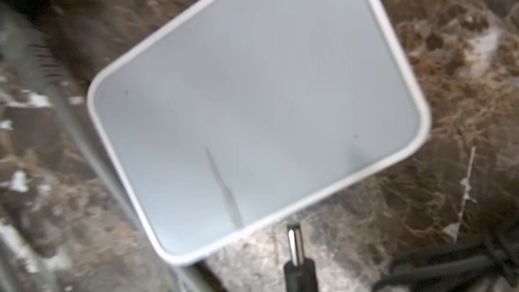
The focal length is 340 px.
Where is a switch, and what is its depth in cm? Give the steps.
Position in the image: (261, 90)
Edges: (112, 162), (389, 22)
Size in pixels = sqrt((389 - 112)**2 + (162 - 22)**2) = 310 px
Actual size ~ 10.6 cm
Depth = focal length * actual size / size in pixels = 340 * 10.6 / 310 = 11.6 cm
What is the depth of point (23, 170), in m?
0.159
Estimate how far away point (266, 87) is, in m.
0.110
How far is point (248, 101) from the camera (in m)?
0.112
